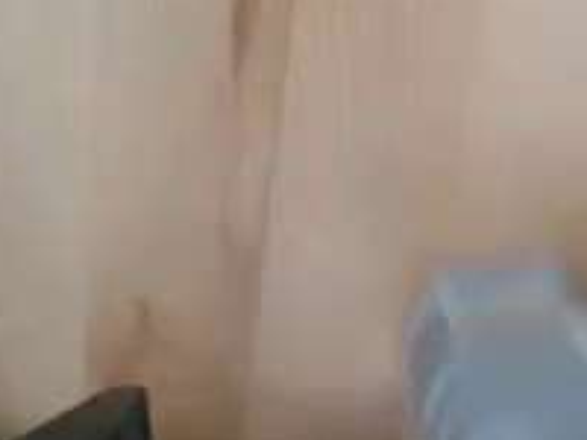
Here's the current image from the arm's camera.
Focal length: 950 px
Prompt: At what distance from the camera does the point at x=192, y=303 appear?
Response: approx. 27.5 cm

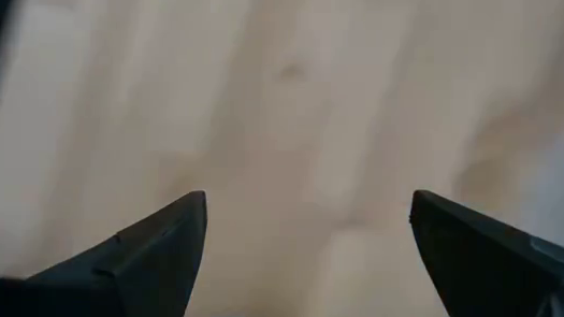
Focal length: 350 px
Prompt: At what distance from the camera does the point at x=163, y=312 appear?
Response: approx. 8.1 cm

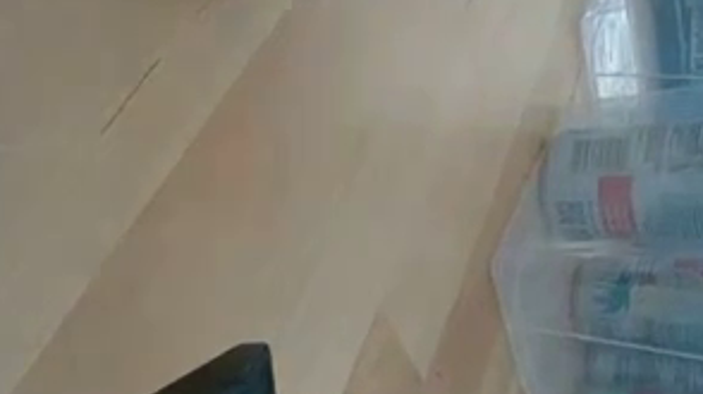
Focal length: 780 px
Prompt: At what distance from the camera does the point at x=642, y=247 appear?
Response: approx. 33.2 cm

